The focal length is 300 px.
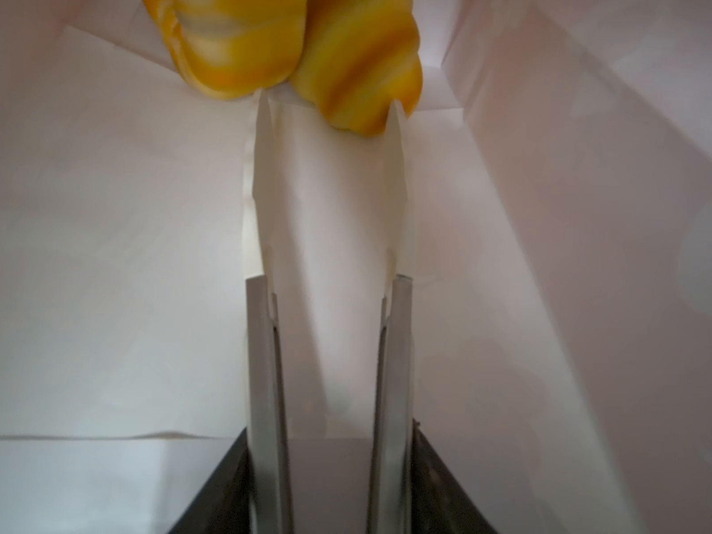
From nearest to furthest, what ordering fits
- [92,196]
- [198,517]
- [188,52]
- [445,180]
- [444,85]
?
1. [198,517]
2. [92,196]
3. [188,52]
4. [445,180]
5. [444,85]

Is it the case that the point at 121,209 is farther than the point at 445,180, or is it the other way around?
the point at 445,180

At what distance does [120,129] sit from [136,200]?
3.8 cm

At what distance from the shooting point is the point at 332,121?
174mm

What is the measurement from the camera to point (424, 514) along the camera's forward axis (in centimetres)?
7.5

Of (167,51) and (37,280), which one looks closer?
(37,280)

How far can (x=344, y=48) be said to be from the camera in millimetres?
158

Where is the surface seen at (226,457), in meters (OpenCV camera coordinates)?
(-0.034, 0.046, 0.075)

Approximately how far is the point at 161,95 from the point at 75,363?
0.124 meters

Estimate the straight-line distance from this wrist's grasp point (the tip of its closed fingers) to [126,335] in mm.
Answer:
81

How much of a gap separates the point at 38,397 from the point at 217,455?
6.1 cm

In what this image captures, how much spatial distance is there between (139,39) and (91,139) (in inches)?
2.68

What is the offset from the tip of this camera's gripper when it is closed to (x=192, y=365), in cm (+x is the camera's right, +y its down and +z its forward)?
(-5.3, -1.7, 1.4)

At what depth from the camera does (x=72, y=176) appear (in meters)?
0.116

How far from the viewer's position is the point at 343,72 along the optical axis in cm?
16.3

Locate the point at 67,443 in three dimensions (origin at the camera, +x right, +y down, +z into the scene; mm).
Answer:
(-90, 52, 86)

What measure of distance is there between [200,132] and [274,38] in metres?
0.057

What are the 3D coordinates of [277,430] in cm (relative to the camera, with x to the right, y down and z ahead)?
(-2.2, 4.3, 8.2)

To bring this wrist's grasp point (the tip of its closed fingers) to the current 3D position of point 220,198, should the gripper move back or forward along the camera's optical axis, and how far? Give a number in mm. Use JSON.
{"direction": "forward", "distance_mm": 41}

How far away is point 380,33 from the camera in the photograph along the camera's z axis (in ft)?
0.515

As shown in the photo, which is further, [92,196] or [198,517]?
[92,196]

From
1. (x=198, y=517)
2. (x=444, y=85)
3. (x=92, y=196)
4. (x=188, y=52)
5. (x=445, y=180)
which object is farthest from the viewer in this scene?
(x=444, y=85)

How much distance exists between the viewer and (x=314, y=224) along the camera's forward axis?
14.8 cm

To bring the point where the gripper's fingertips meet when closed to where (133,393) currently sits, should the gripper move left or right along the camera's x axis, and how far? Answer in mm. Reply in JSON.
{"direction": "left", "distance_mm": 69}

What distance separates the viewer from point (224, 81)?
0.493ft

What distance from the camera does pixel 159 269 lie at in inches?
4.51

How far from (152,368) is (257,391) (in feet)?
0.155
